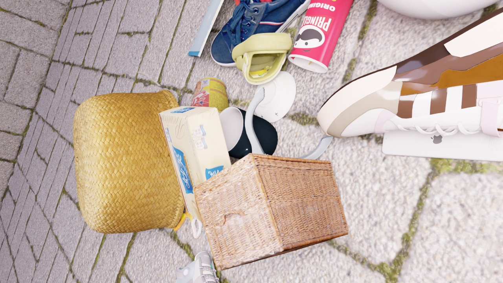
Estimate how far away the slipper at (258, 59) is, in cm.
65.3
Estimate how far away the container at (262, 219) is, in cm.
49.1
